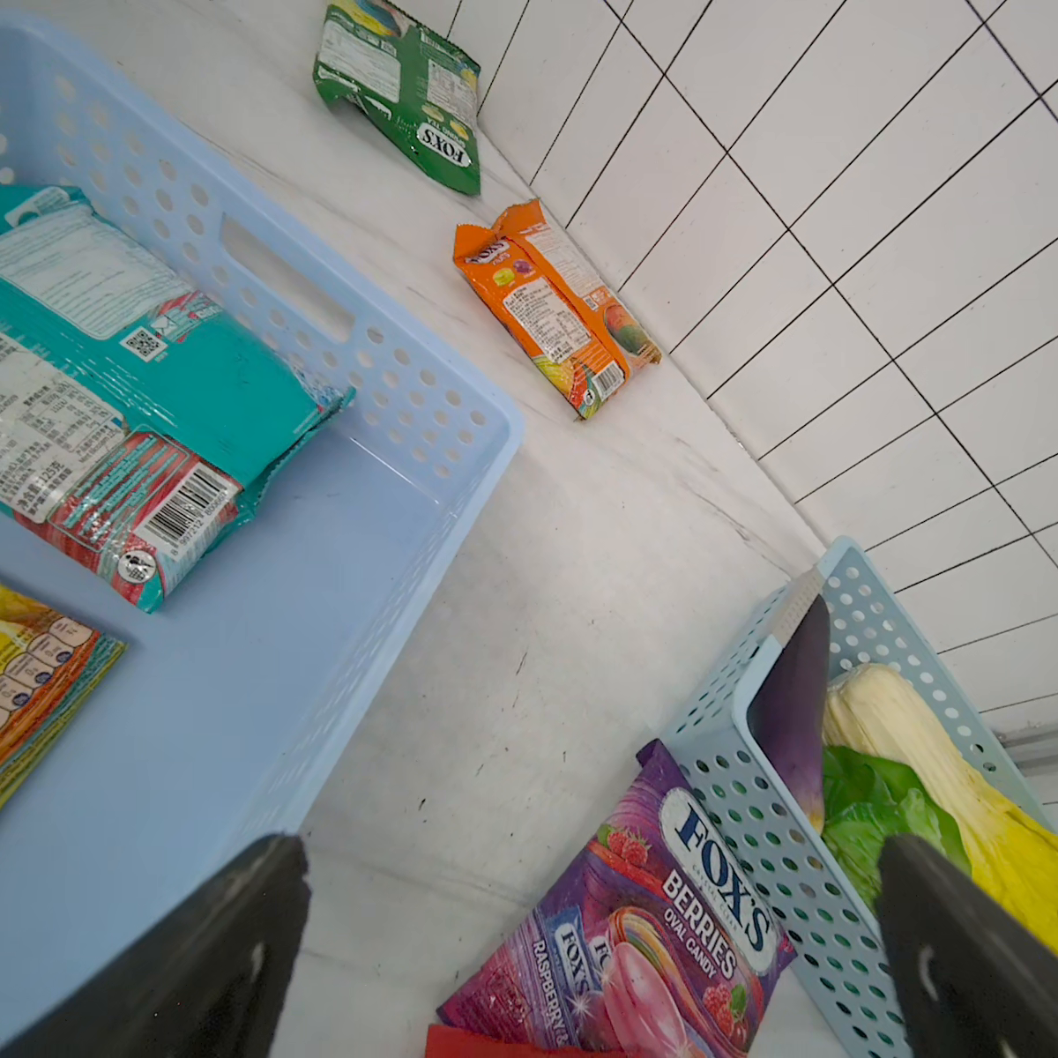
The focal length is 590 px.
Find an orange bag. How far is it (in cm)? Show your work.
Position in the image: (577, 332)
Edges: (492, 228), (620, 384)
Size in the image = √((620 − 492)² + (384 − 228)²) = 202 px
Physical size ≈ 14.8 cm
Depth = focal length × physical size ÷ size in the image = 590 × 14.8 ÷ 202 = 43.2 cm
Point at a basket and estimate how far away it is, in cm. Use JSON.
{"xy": [841, 967], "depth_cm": 31.4}
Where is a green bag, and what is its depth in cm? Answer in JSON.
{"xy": [389, 63], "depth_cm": 47.6}
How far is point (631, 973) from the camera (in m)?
0.272
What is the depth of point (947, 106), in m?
0.408
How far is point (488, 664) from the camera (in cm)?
31.9
